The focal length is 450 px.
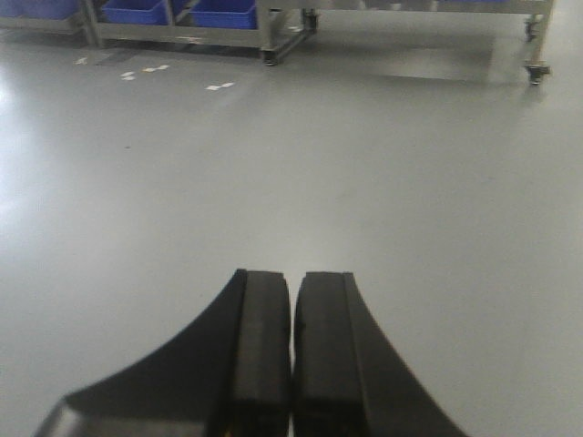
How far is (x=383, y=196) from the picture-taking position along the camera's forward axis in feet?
5.097

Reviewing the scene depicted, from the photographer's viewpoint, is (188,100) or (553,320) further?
(188,100)

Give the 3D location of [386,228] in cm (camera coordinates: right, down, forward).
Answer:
(33.7, 9.6, 141.6)

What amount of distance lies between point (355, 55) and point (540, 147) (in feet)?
4.268

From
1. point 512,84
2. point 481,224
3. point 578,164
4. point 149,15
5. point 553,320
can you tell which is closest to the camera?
point 553,320

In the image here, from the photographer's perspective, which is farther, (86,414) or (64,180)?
(64,180)

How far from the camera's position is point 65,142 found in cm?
212.6

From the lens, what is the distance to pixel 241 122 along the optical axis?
211.6 centimetres

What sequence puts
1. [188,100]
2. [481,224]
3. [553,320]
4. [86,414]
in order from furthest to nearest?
[188,100] > [481,224] > [553,320] > [86,414]

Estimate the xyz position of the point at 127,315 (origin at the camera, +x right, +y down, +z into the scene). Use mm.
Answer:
(-418, 322, 1244)

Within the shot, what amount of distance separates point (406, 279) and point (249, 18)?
1.953 metres

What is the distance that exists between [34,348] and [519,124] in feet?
6.193

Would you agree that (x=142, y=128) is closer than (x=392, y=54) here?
Yes

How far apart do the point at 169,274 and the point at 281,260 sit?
339mm

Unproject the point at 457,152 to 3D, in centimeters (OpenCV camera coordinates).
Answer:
(68.2, -17.7, 172.8)

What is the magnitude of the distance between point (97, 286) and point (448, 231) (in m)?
1.075

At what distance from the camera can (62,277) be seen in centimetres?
139.4

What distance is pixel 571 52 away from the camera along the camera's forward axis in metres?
2.377

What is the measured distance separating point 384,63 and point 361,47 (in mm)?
309

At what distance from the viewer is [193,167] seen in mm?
1827

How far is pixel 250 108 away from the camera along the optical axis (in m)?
2.231

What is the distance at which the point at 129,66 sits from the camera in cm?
288.8

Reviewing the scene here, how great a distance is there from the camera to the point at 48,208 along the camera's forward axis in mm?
1704
